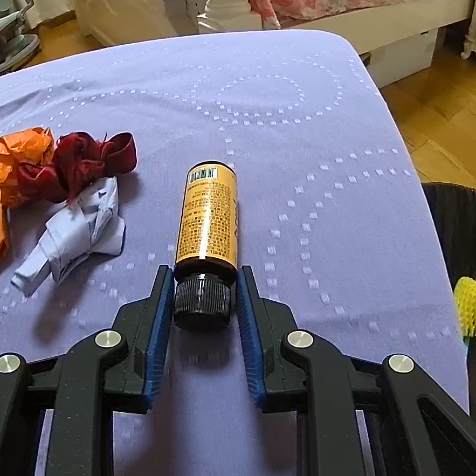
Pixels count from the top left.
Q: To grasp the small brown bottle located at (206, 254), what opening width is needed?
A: 21 mm
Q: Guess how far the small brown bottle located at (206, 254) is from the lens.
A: 111 mm
